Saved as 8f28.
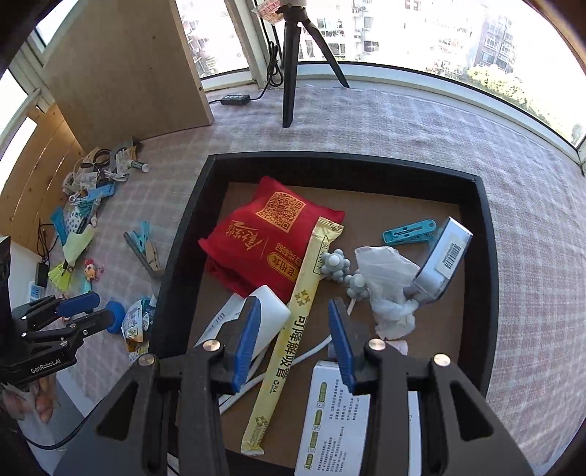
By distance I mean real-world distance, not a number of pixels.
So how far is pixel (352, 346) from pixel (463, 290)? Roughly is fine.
Around 0.19 metres.
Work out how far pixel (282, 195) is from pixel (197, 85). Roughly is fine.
Around 0.27 metres.
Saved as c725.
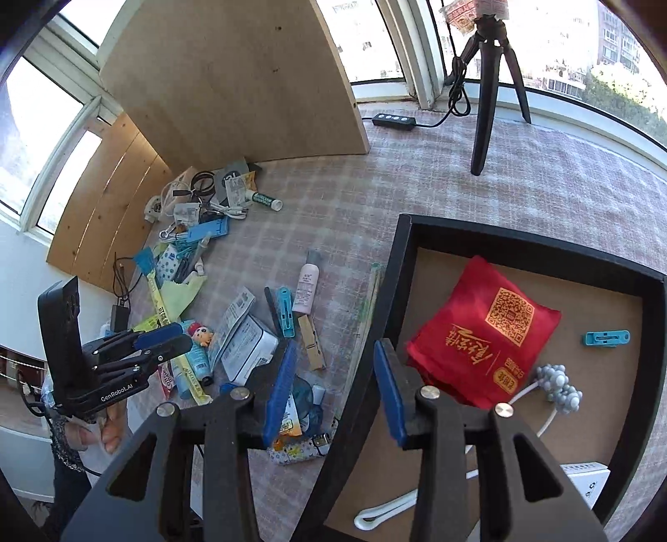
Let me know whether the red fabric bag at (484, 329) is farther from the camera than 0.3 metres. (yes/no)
No.
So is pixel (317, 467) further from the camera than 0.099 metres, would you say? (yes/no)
Yes.
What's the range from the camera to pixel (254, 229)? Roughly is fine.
Around 0.36 metres.
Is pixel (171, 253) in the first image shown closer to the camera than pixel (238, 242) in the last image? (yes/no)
Yes.
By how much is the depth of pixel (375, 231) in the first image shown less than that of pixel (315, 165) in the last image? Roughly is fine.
0.13 metres.
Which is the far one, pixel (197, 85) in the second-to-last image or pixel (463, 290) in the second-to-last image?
Pixel (197, 85) in the second-to-last image.
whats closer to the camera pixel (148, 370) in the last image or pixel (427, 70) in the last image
Pixel (148, 370) in the last image.
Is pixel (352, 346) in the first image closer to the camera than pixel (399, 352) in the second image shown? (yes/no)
Yes.
